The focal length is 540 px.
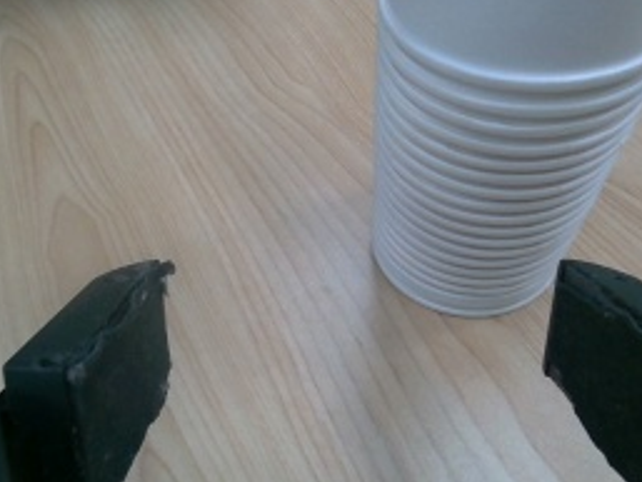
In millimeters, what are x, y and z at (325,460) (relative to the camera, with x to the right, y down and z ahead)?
(2, 69, 168)

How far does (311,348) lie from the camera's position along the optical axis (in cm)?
19.1

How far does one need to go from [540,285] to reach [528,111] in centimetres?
8.9

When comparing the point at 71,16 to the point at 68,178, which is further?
the point at 71,16

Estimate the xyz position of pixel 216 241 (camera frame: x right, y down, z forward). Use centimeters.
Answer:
(-4.3, 0.0, 22.3)

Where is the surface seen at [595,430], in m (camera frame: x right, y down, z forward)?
(0.043, 0.030, 0.085)

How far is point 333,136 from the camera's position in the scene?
0.256m

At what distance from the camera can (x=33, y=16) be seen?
33.7cm

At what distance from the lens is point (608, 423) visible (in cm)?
8.1

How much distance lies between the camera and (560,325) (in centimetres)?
9.3

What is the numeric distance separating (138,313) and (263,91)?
0.703ft

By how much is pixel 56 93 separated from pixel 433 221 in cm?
22.8

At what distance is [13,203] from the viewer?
9.58 inches

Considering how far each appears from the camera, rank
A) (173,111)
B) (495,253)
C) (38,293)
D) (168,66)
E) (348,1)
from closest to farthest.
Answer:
(495,253) < (38,293) < (173,111) < (168,66) < (348,1)

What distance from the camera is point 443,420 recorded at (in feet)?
0.568

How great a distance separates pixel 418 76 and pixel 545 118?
30 millimetres

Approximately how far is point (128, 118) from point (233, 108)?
5.3 cm

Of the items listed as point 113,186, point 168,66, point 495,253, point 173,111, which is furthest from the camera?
point 168,66

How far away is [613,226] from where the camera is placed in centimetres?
21.5

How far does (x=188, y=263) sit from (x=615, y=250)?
0.545 ft

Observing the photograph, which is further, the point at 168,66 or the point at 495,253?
the point at 168,66

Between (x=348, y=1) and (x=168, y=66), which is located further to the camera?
(x=348, y=1)

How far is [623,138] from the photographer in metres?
0.143
